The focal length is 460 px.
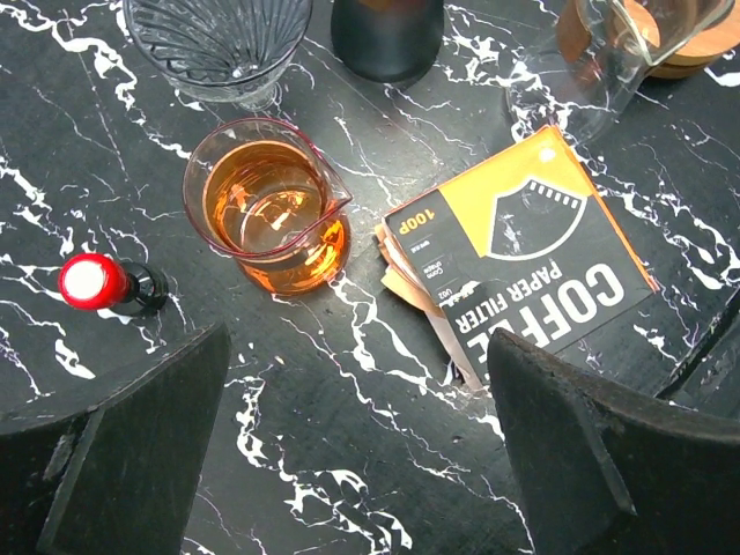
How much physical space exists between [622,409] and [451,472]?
280 mm

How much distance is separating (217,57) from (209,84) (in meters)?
0.097

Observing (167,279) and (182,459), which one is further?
(167,279)

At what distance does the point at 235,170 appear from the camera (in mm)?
270

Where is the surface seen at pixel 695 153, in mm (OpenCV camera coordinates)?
(268, -102, 360)

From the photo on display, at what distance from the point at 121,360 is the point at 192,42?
0.234m

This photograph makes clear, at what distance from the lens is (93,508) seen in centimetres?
7.6

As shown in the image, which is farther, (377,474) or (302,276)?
(377,474)

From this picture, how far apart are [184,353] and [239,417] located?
241 mm

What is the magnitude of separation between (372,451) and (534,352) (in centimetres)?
24.5

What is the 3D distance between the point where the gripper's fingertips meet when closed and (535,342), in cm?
18.0

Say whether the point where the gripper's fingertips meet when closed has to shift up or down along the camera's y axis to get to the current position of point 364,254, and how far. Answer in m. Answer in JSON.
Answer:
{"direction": "up", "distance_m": 0.039}

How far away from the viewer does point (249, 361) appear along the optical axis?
1.120ft

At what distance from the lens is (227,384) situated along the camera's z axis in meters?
0.339

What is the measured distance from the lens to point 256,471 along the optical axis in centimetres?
33.2

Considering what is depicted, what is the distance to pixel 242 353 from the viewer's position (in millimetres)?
342

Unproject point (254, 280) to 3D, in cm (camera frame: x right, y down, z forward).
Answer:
(-8.1, 0.0, 34.6)

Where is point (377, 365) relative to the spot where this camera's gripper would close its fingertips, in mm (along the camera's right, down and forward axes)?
(14, 45, 192)

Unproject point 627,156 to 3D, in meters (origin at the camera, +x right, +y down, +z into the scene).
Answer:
(0.213, -0.099, 0.359)

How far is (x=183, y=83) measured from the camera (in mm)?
259

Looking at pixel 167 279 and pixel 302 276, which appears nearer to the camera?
pixel 302 276

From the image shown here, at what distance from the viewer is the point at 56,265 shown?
0.349m

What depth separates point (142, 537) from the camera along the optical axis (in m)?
0.093

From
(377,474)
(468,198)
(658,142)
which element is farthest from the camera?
(658,142)

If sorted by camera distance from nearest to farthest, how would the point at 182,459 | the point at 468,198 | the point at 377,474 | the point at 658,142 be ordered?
the point at 182,459 → the point at 468,198 → the point at 377,474 → the point at 658,142

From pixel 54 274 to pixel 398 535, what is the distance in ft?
1.071

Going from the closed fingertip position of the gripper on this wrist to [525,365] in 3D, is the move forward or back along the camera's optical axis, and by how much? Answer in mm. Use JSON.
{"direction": "back", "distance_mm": 36}
